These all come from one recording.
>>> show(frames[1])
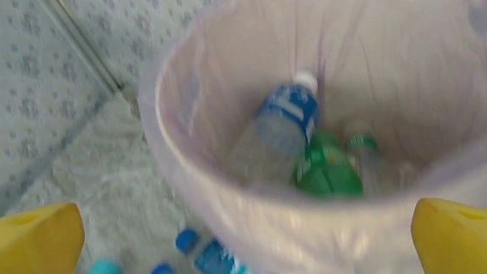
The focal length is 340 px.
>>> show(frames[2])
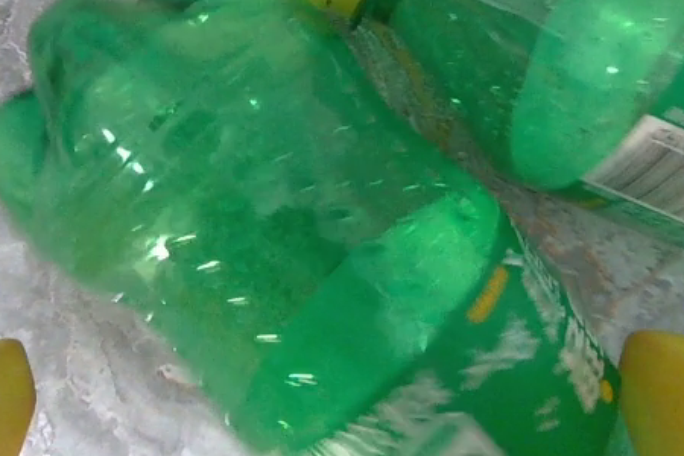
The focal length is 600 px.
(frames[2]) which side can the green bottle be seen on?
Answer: left
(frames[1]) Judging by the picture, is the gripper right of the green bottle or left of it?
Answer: left
